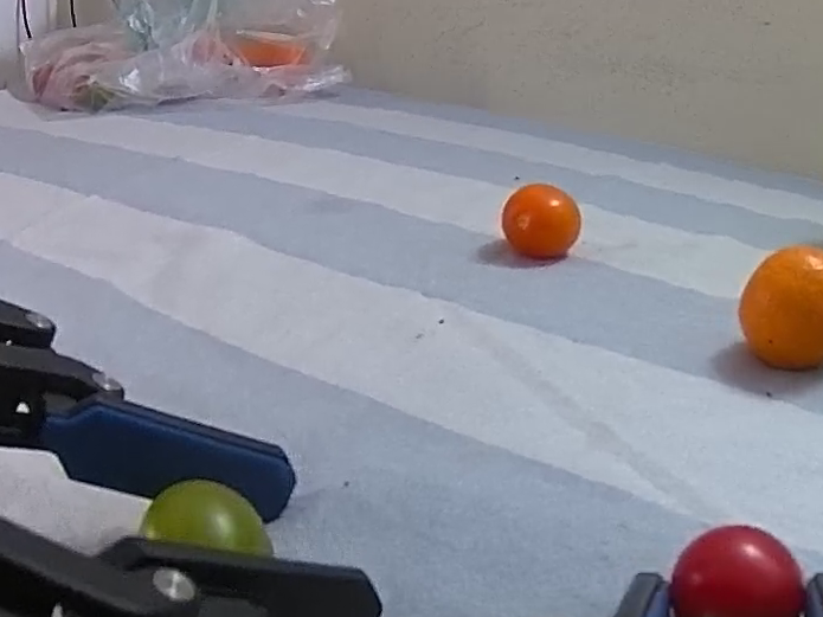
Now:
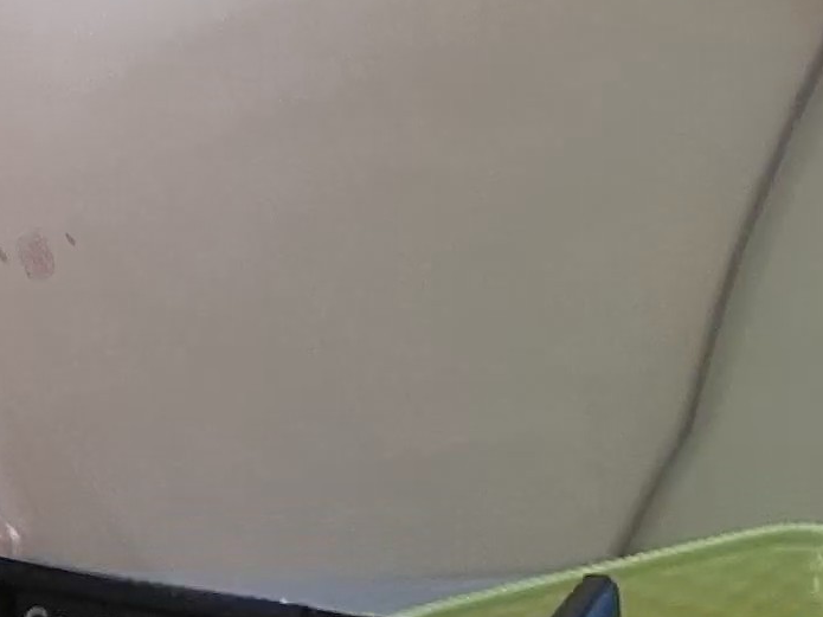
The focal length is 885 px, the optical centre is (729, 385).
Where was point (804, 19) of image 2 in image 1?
out of view
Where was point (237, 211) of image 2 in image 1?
out of view
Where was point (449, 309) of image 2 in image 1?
out of view
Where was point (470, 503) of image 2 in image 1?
out of view
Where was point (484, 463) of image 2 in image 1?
out of view
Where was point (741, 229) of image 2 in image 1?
out of view
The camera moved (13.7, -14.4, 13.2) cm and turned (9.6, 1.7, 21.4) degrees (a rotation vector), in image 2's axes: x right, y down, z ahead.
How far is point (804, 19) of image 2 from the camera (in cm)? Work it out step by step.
Match in image 1: out of view, so can't triangulate
Depth by eye ≈ 32.2 cm
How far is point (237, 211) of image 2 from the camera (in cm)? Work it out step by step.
Match in image 1: out of view, so can't triangulate
Depth by eye ≈ 37.9 cm
